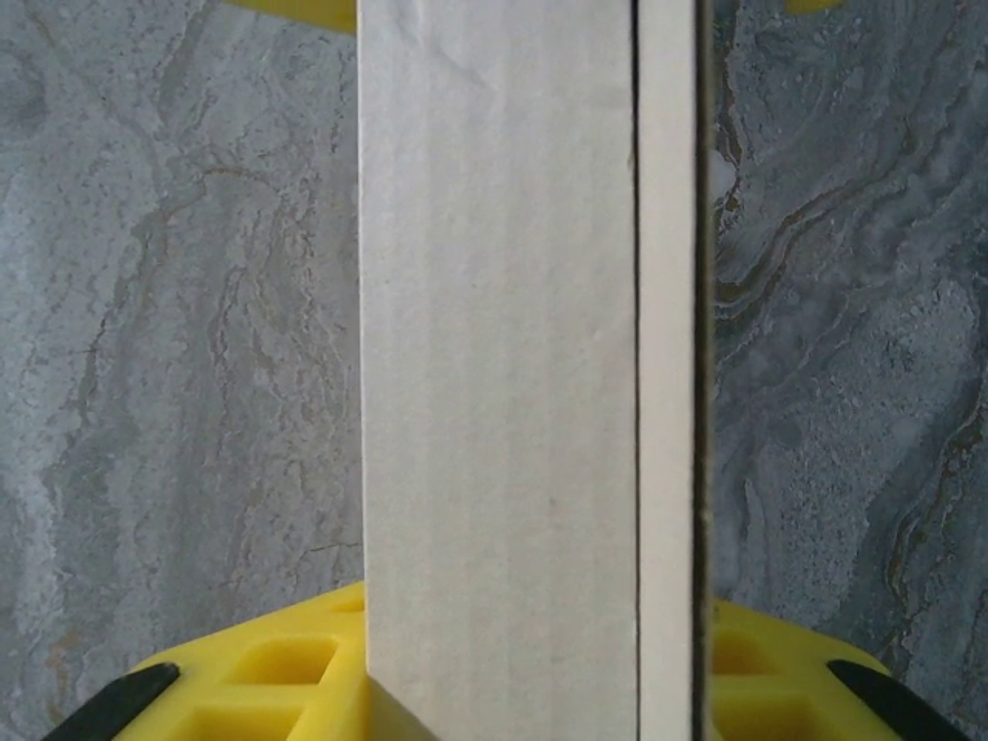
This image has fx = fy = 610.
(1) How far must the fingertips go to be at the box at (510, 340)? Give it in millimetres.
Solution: The gap is 52 millimetres.
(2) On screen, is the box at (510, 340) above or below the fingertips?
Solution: The box at (510, 340) appears above the fingertips in the image.
